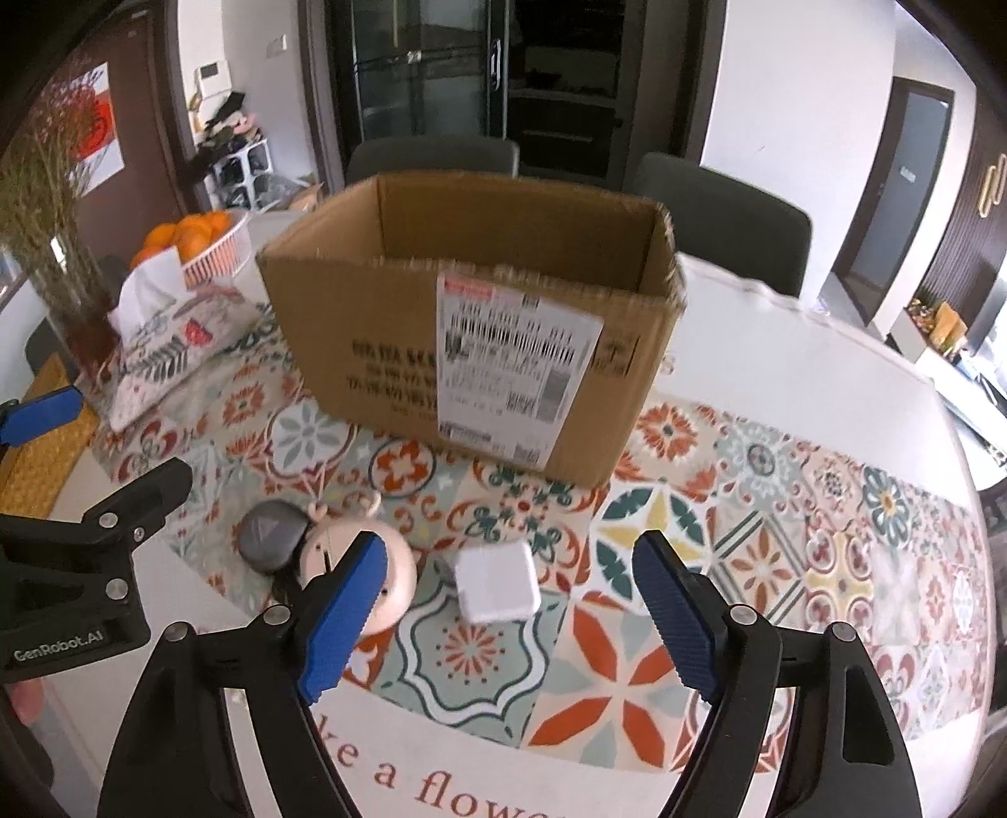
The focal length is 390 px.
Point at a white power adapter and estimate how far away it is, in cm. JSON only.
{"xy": [498, 583], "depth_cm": 20.1}
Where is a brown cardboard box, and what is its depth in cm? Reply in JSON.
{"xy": [351, 277], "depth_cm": 17.2}
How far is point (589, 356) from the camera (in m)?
0.17
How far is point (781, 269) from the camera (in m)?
0.55
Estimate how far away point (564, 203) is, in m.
0.24
